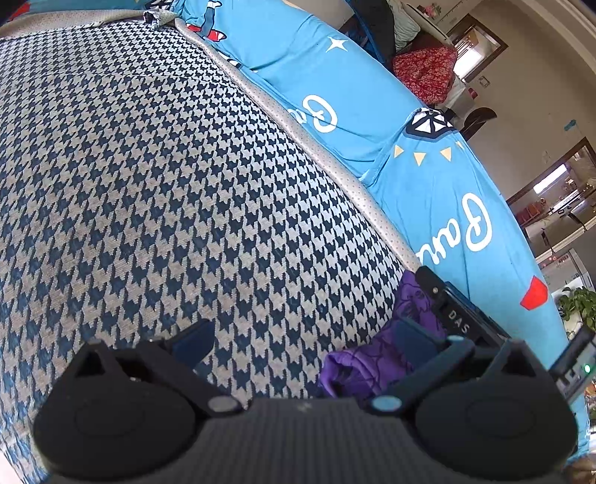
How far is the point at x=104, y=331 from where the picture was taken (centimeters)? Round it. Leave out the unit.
17
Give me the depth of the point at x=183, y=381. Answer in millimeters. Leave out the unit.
66
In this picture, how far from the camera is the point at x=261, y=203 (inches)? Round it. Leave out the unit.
12
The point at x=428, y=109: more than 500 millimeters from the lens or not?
Nope
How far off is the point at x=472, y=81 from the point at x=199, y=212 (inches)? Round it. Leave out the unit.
183
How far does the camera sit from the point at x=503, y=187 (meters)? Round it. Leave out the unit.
3.21
